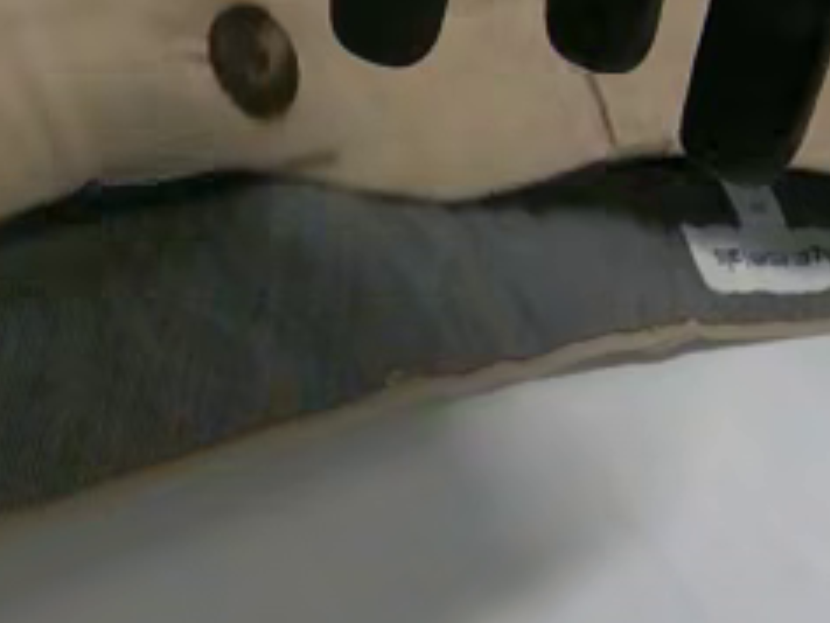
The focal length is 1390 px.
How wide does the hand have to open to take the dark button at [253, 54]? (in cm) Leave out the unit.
2
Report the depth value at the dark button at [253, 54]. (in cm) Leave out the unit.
23
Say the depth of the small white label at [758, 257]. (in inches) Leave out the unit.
12
